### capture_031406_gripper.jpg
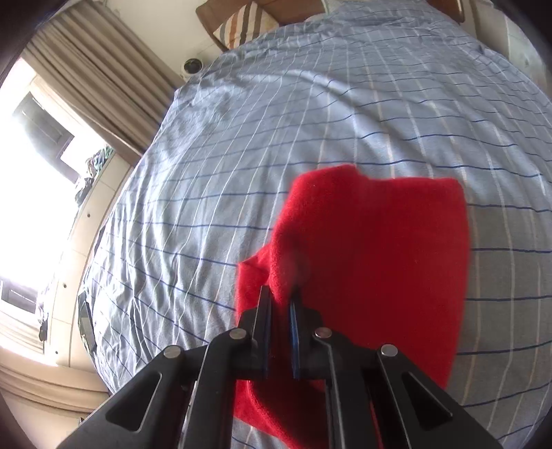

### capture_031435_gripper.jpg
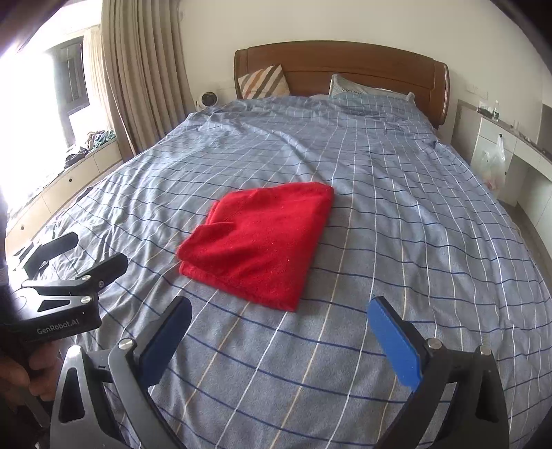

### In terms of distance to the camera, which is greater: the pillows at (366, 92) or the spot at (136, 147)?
The spot at (136, 147).

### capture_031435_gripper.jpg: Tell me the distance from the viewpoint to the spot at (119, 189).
The camera is 54.0 centimetres from the spot at (119, 189).

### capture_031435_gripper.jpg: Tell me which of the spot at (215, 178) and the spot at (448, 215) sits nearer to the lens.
The spot at (448, 215), it seems.

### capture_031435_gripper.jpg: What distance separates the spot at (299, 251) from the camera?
Estimated at 26.8 centimetres.

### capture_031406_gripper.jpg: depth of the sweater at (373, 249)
13.8 centimetres, roughly.

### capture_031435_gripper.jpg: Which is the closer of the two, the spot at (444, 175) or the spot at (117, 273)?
the spot at (117, 273)

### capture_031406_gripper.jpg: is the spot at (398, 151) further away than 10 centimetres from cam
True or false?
true

